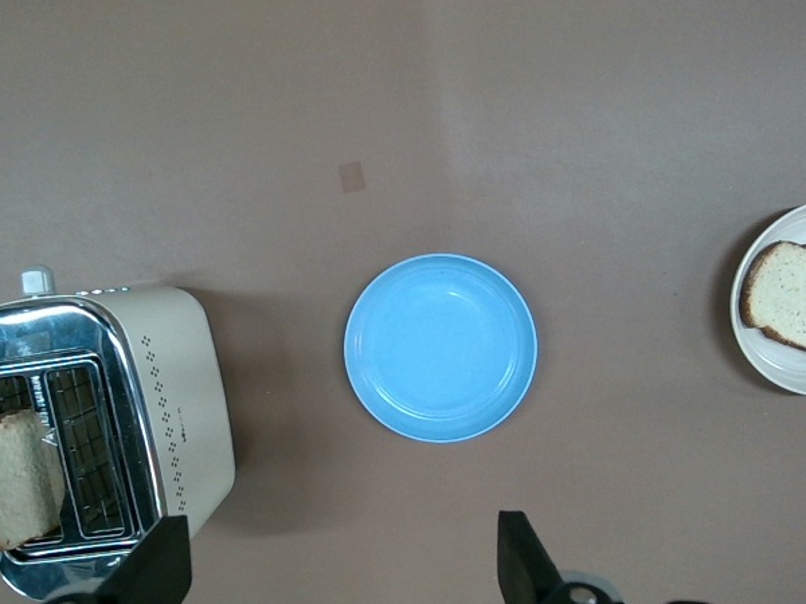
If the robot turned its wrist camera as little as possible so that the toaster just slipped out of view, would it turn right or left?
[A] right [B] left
A
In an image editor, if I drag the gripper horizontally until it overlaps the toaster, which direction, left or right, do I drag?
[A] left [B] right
A
